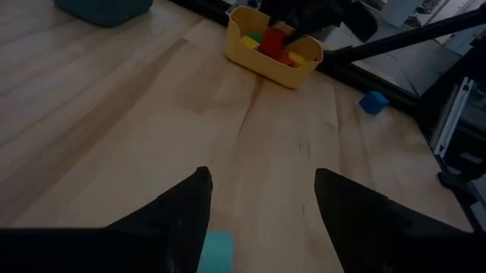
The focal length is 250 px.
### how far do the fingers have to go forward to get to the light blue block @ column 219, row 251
3.4 cm

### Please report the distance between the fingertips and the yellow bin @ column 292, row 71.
29.1 cm

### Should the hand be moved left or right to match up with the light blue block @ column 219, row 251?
Left

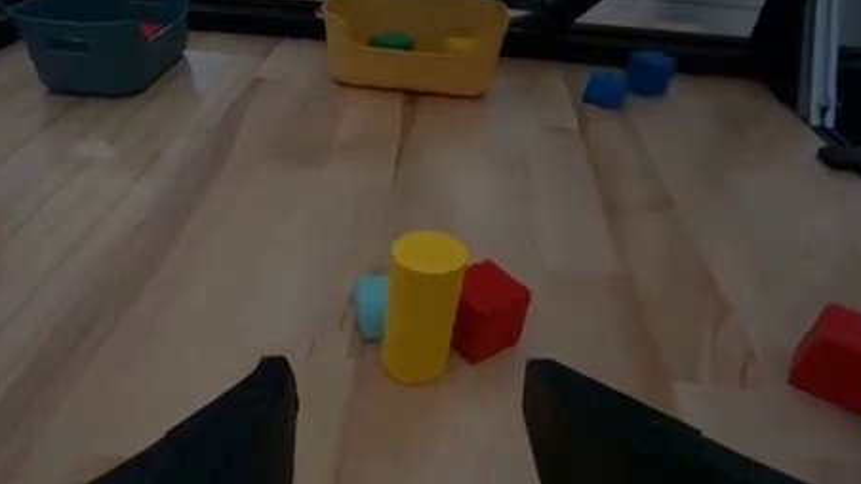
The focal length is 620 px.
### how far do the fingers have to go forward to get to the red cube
14.0 cm

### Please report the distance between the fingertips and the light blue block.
16.8 cm

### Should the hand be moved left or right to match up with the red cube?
Right

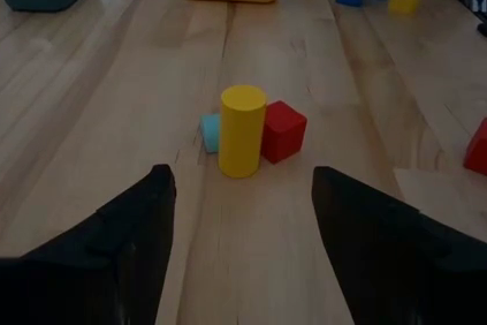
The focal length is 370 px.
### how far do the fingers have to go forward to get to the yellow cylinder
12.2 cm

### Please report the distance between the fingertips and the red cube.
15.1 cm

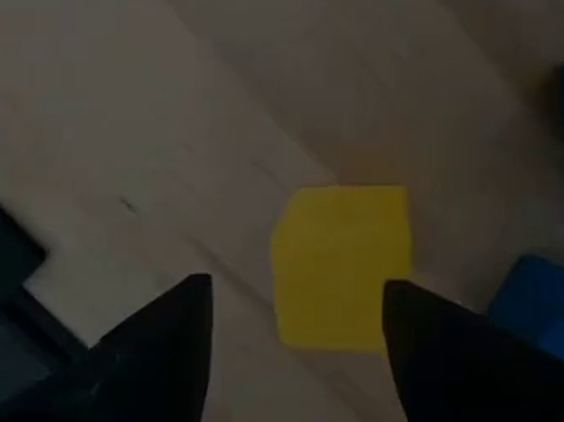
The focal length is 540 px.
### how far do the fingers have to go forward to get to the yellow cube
1.4 cm

